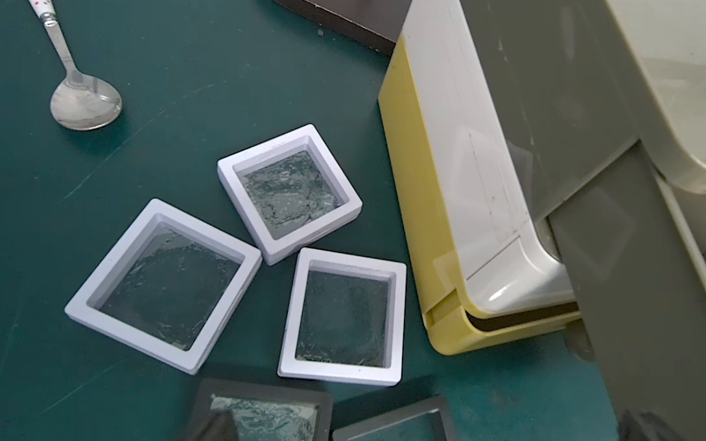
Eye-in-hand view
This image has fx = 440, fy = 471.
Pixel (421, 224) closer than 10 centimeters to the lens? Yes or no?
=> No
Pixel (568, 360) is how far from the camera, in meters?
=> The range from the camera to pixel (568, 360) is 0.30 meters.
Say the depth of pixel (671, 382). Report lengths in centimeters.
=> In camera coordinates, pixel (671, 382) has a depth of 12 centimeters.
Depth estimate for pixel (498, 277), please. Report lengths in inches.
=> Pixel (498, 277) has a depth from the camera of 8 inches.
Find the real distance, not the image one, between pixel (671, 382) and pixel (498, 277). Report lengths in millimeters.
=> Pixel (498, 277) lies at a distance from pixel (671, 382) of about 92 millimeters.
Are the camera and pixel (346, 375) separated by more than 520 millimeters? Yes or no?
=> No
